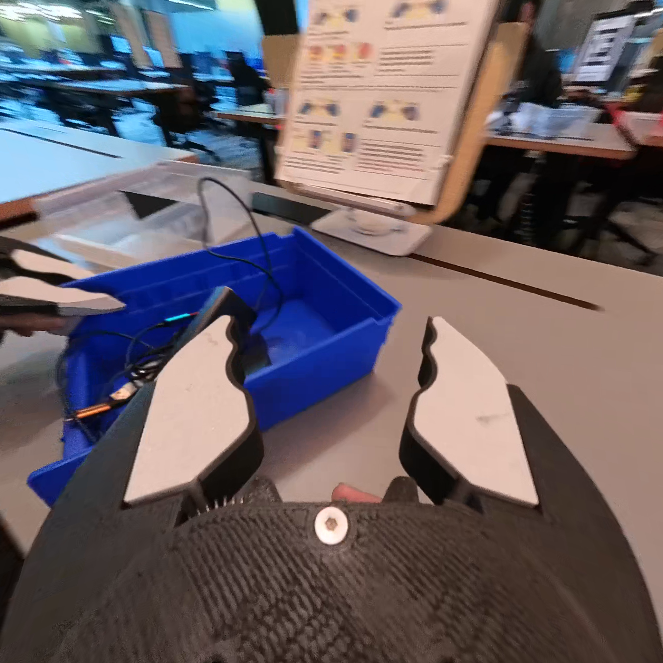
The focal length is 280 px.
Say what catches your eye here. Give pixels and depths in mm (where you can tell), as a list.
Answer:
- dark hub (229, 305): 282 mm
- thin black cable (229, 215)
- printed sheet (376, 107): 433 mm

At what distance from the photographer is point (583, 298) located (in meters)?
0.442

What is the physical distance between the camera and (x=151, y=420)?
74 millimetres

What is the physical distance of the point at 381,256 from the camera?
53.4cm

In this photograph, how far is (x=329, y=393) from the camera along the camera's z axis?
11.89 inches

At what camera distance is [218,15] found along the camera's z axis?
479.1cm

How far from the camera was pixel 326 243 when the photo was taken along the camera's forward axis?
56.6 centimetres

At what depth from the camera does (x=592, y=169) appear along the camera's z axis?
1433mm

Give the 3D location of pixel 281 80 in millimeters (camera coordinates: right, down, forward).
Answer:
(-313, -1577, 1746)

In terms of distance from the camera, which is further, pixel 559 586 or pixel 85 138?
pixel 85 138

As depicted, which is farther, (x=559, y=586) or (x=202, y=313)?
(x=202, y=313)

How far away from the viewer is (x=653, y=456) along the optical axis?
0.264 m

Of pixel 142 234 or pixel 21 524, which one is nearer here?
pixel 21 524

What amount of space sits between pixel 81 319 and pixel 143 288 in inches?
2.51

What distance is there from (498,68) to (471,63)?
0.117ft

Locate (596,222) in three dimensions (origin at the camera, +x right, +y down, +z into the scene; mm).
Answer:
(1518, -625, 1591)

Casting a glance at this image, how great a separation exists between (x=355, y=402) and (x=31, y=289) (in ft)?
1.063
